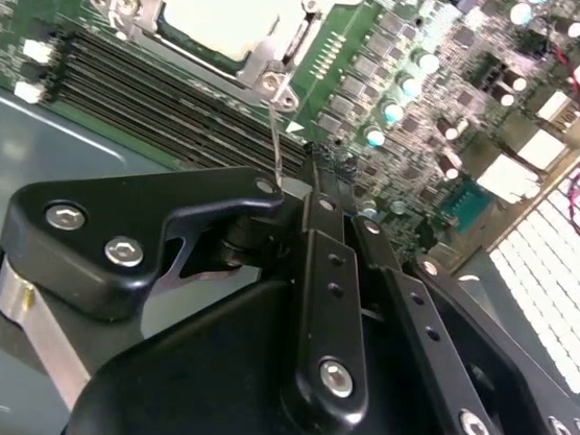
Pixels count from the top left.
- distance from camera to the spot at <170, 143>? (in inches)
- I'd estimate 8.3 in.
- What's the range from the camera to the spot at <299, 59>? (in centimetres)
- It's about 18.4 cm away.
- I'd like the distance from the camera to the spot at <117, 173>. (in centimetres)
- I'd estimate 20.0 cm.
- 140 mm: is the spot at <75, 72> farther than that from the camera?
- yes
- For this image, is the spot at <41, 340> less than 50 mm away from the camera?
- no
